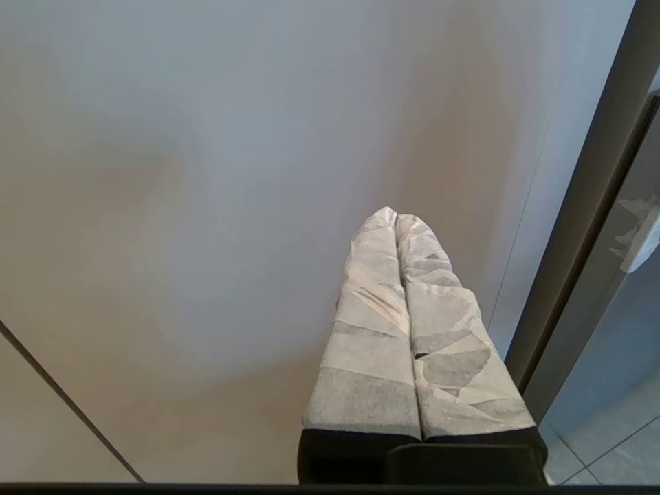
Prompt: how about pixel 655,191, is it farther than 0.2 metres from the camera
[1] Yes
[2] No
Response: [1]

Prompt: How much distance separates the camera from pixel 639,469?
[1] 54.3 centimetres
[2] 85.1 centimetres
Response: [2]

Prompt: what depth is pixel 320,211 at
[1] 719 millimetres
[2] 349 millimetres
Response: [2]

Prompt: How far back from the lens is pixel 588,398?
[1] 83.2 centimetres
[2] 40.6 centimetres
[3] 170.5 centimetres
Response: [1]

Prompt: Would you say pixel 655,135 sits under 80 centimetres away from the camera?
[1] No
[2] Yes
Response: [2]

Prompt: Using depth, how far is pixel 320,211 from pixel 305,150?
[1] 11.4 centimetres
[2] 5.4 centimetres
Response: [2]

